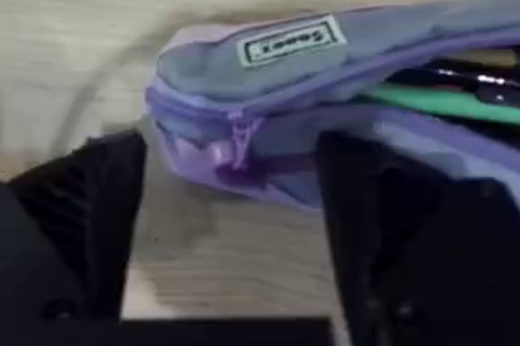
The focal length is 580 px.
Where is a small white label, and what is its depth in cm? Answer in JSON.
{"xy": [270, 47], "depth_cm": 21.9}
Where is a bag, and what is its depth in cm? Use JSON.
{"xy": [259, 83], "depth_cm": 20.8}
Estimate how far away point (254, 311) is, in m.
0.280
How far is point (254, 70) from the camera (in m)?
0.214
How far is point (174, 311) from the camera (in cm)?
28.0
